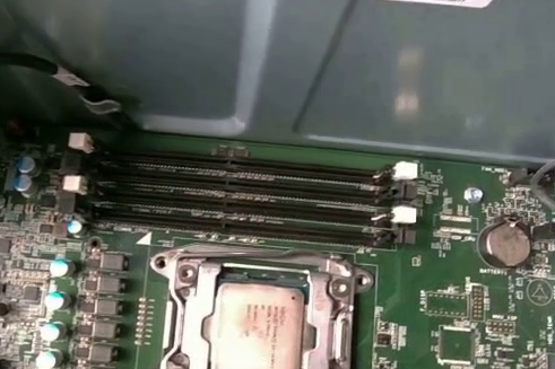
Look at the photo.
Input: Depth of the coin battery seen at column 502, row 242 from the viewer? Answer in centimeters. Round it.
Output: approx. 21cm
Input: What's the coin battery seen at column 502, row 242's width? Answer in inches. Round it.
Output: approx. 1in
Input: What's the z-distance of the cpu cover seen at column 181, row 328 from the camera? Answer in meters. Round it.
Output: approx. 0.20m
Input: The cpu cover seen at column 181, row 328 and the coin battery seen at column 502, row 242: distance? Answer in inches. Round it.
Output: approx. 6in
